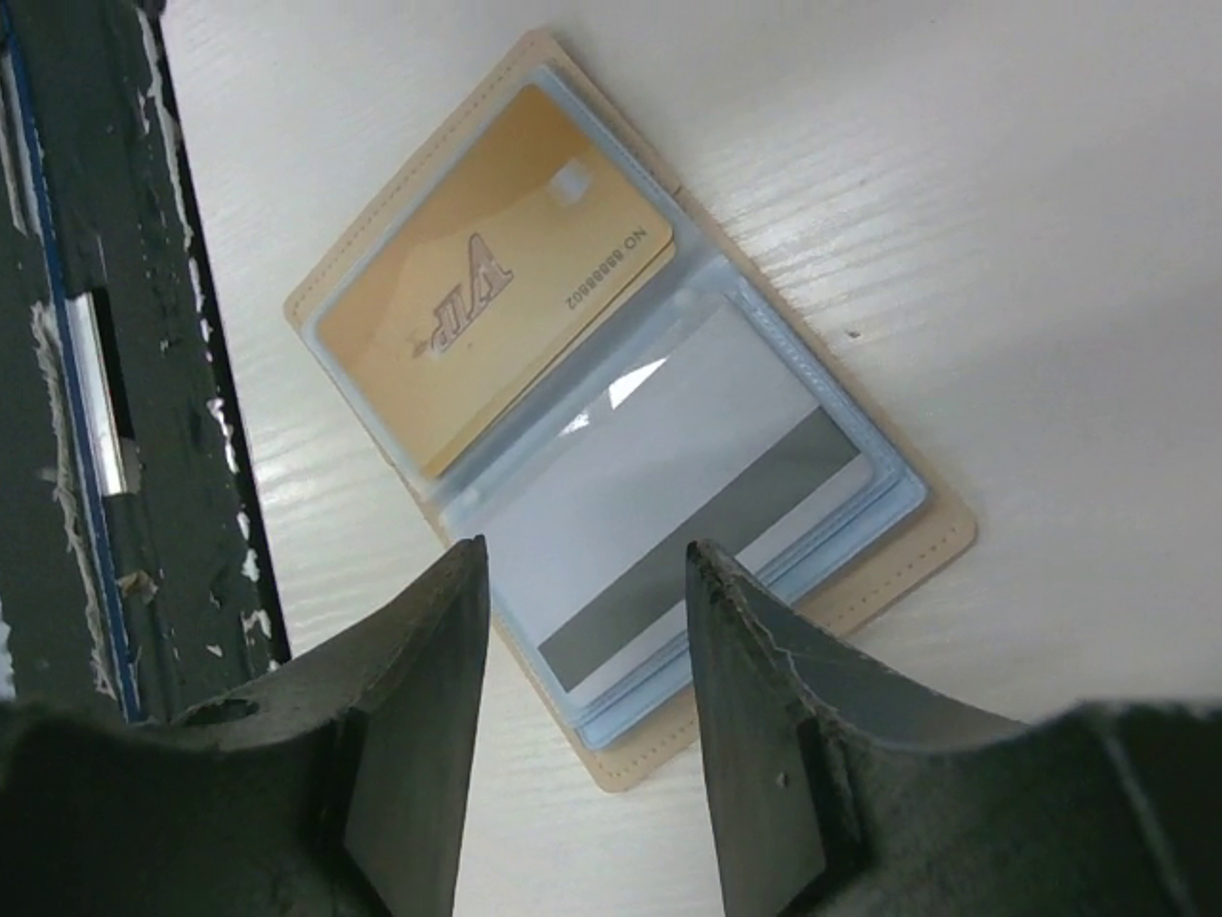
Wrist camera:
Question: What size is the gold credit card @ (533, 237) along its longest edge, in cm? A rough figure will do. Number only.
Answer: 9

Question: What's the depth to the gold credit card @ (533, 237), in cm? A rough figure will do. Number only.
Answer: 20

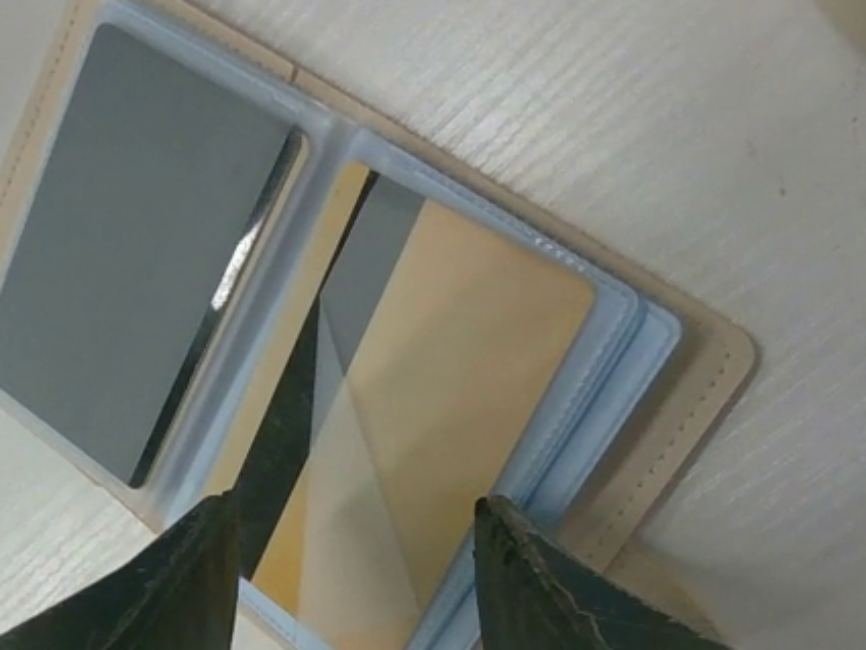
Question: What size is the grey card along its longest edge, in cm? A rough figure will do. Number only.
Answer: 9

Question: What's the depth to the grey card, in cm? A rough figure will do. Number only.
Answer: 18

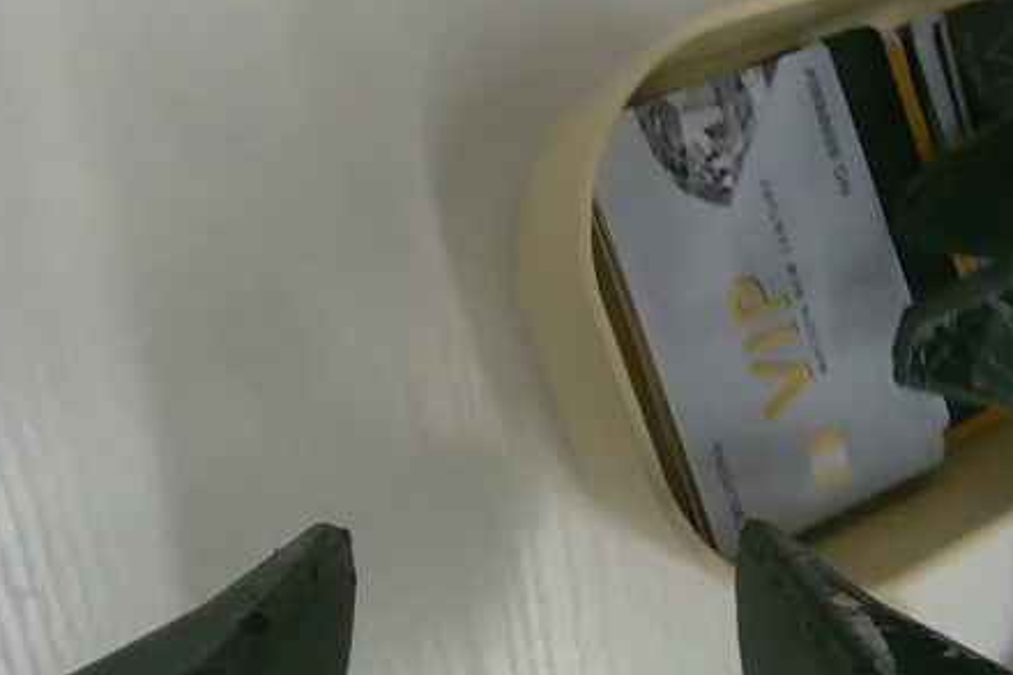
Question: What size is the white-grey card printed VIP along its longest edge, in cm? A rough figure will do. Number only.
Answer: 9

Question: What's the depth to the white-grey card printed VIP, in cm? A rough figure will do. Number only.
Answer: 18

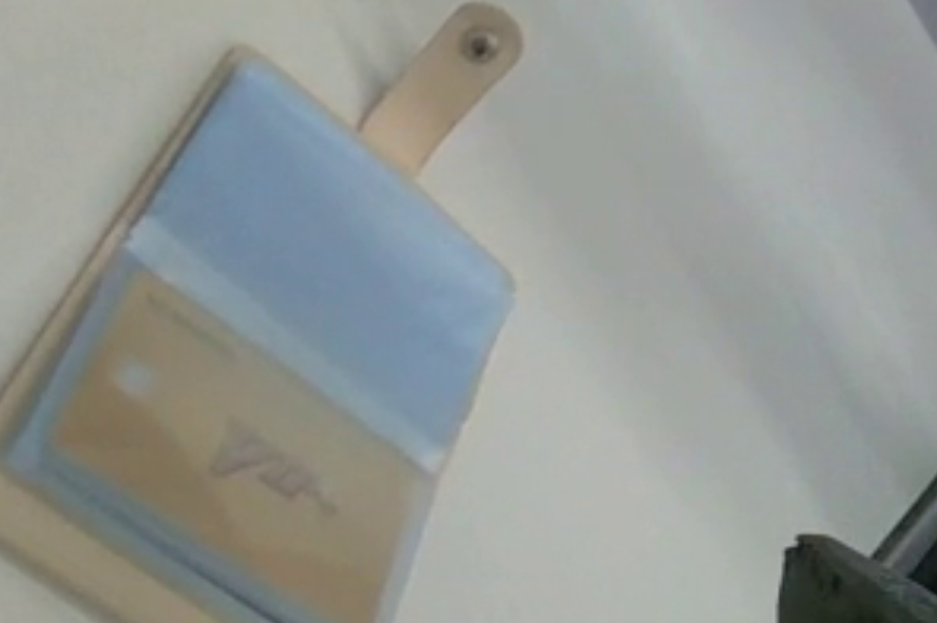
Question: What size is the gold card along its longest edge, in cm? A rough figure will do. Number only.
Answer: 9

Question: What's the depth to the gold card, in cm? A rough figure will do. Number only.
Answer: 30

